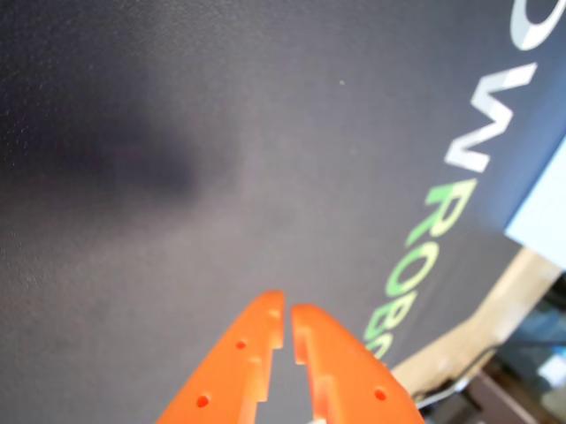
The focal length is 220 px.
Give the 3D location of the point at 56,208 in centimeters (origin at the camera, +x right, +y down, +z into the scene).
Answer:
(-10.4, -0.1, 10.2)

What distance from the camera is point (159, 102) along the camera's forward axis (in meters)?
0.102

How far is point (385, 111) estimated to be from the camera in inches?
6.31

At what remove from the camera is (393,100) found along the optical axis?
0.524 ft

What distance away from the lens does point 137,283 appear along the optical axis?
136 mm

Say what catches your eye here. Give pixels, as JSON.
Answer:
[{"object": "bin", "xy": [544, 222]}]

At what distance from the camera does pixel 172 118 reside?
107 mm

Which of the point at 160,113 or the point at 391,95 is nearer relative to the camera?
the point at 160,113

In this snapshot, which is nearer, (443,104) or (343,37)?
(343,37)

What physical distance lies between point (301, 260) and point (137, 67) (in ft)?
0.543

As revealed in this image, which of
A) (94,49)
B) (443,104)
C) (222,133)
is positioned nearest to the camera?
(94,49)

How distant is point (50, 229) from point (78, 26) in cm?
9.0

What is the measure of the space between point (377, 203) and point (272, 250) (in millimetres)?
108

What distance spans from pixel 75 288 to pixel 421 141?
0.271 metres

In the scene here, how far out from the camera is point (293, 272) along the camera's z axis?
193 mm

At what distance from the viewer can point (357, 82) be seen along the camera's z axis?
141 mm

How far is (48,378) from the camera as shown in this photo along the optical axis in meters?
0.137

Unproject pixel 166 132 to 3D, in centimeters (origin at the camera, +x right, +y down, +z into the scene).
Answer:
(-5.5, -3.9, 10.8)
